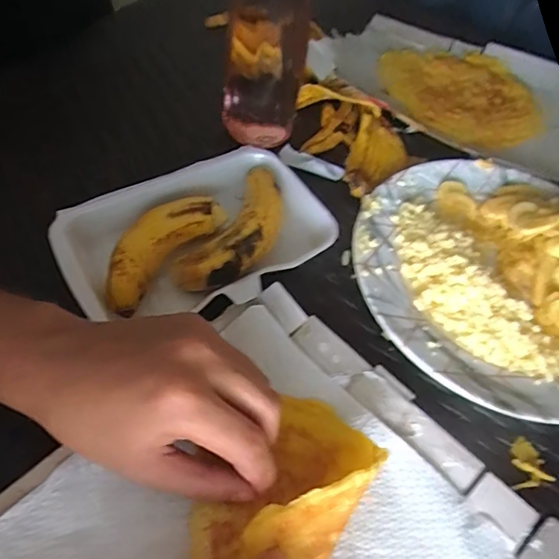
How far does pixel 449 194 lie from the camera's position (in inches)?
15.42

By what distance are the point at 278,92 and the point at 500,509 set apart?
0.337m

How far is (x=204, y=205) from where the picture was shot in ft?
1.138

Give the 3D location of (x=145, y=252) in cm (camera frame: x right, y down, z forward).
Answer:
(-8.6, -1.8, 31.4)

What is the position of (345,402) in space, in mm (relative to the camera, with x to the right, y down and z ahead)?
(41, 76, 300)

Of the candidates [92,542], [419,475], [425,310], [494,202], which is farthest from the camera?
[494,202]

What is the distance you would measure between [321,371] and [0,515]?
0.186 meters

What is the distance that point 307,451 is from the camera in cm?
27.6

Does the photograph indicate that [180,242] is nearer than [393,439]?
No

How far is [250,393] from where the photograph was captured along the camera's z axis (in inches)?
8.96

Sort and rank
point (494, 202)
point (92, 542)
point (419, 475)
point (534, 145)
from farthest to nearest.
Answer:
point (534, 145) → point (494, 202) → point (419, 475) → point (92, 542)

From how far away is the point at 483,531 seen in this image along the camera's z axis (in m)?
0.266

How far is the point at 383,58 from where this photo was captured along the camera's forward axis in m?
0.502

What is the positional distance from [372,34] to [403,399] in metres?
0.409

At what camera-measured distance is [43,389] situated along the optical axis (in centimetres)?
22.2

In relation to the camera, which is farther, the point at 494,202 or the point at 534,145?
the point at 534,145

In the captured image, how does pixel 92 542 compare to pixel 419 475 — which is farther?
pixel 419 475

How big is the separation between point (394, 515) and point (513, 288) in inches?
7.23

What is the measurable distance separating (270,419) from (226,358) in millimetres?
37

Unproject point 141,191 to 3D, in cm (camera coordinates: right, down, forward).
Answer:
(-10.0, -6.3, 35.1)

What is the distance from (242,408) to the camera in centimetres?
22.5

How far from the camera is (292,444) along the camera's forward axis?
0.910 feet

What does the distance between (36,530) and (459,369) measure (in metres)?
0.250
